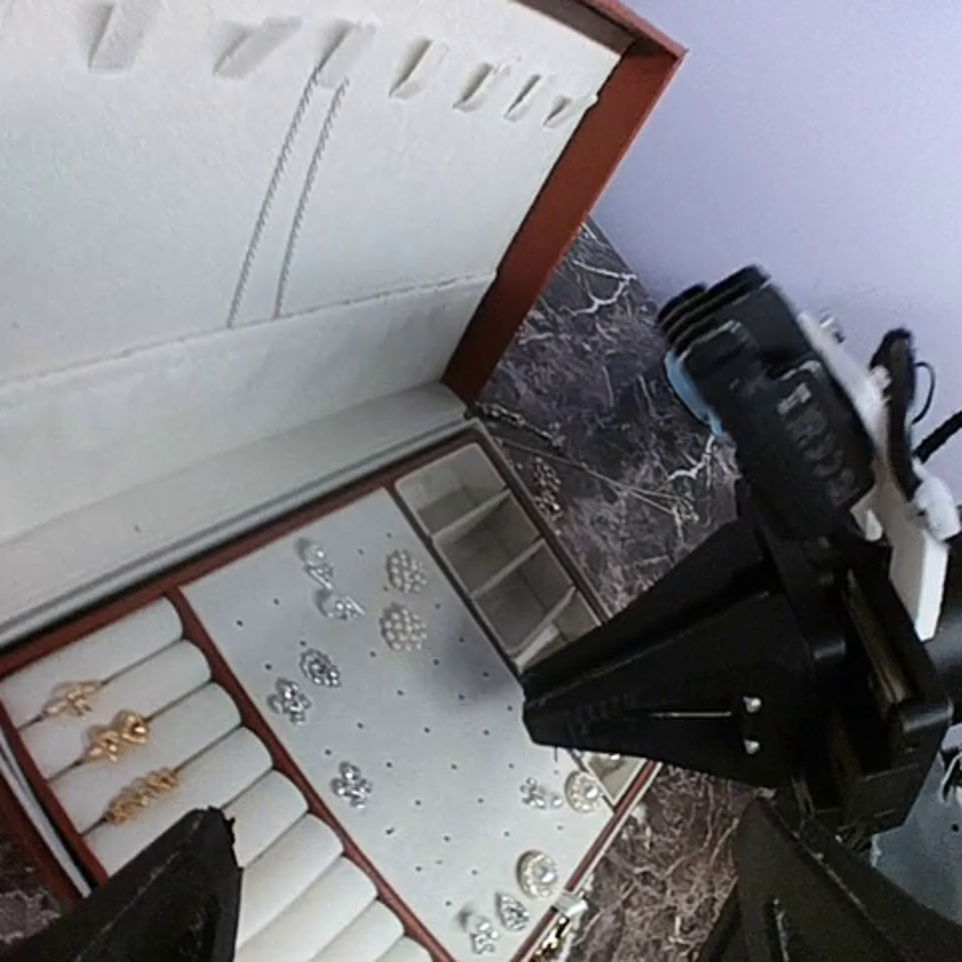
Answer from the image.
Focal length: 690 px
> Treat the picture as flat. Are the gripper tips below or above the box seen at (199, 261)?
below
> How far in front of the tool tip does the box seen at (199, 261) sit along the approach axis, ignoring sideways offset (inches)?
3.5 inches
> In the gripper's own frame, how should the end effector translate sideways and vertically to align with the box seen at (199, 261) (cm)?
6.6 centimeters left, 7.5 centimeters up
